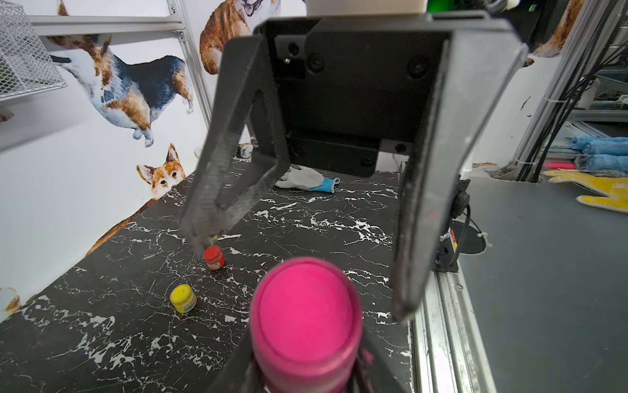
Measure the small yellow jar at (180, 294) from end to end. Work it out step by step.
Real span ≈ 4.4 cm
Opposite edges: (176, 287), (190, 309)
Span in the image = √((190 - 176)² + (309 - 287)²) = 26 px
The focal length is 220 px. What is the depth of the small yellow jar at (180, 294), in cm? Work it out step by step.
Depth = focal length · real span / span in the image = 220 · 4.4 / 26 = 37.2 cm
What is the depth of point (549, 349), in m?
0.31
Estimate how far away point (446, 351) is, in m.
0.07
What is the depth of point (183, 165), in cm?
79.4
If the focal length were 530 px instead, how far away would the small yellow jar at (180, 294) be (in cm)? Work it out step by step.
Depth = focal length · real span / span in the image = 530 · 4.4 / 26 = 89.7 cm
